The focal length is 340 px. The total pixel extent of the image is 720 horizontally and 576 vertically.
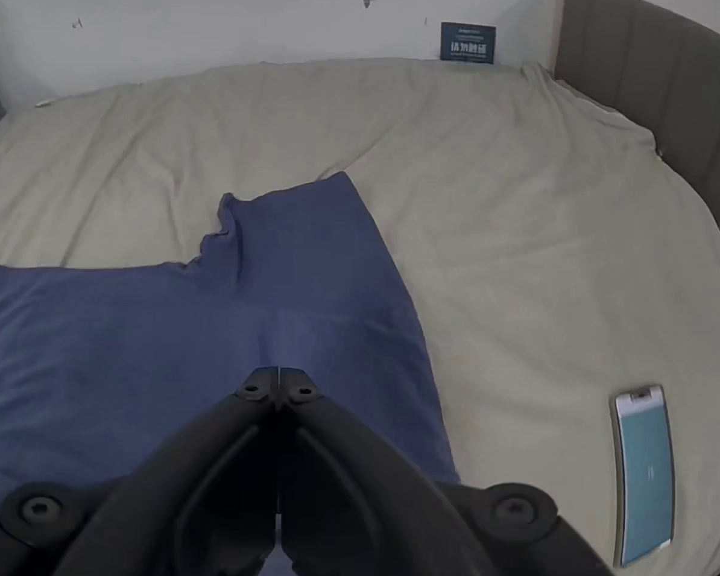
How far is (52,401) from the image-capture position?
0.224 metres

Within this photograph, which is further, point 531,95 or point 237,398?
point 531,95

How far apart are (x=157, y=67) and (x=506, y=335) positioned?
118.7 cm

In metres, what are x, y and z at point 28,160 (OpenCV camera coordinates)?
(-0.729, -0.254, 0.469)

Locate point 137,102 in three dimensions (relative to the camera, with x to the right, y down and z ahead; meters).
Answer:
(-0.552, -0.461, 0.643)

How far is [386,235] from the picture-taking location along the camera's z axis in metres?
0.370

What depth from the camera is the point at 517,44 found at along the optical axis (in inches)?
32.33

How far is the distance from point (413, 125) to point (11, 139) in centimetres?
108.4

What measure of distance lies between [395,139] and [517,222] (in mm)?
235

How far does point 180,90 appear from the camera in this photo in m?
0.669

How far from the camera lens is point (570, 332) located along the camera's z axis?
1.014ft

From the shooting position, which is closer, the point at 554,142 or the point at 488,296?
the point at 488,296

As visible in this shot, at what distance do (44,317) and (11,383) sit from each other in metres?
0.088

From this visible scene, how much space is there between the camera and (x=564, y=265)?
1.159 ft

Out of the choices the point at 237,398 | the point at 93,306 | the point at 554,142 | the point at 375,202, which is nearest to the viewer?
the point at 237,398

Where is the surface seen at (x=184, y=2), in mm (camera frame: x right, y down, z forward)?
(-475, -825, 657)

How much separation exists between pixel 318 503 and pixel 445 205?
0.379m

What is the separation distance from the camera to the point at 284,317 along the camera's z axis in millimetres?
297

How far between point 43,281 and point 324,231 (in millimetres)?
354

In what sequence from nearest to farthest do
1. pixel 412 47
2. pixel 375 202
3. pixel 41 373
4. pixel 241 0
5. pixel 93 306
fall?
pixel 41 373
pixel 93 306
pixel 375 202
pixel 241 0
pixel 412 47

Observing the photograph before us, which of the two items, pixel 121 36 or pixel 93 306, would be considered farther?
pixel 121 36

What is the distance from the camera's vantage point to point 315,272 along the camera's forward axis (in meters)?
0.324

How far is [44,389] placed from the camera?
8.95 inches
